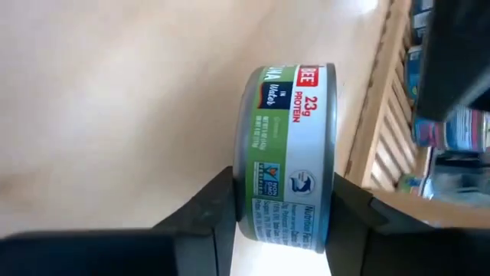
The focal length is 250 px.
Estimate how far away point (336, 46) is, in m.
0.235
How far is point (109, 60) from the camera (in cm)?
9.9
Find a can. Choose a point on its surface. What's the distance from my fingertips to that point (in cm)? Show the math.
Where the fingertips would meet: at (269, 180), depth: about 10.9 cm
Can: at (285, 139), depth: about 8.3 cm
Ahead = object depth - fingertip depth = 8.3 - 10.9 = -2.6 cm
Right of the fingertips: about 0.3 cm
Down from the fingertips: about -1.8 cm
Total distance = sqrt(ahead^2 + right^2 + down^2) = sqrt((-2.6)^2 + 0.3^2 + (-1.8)^2) = 3.2 cm
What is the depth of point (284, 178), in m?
0.083
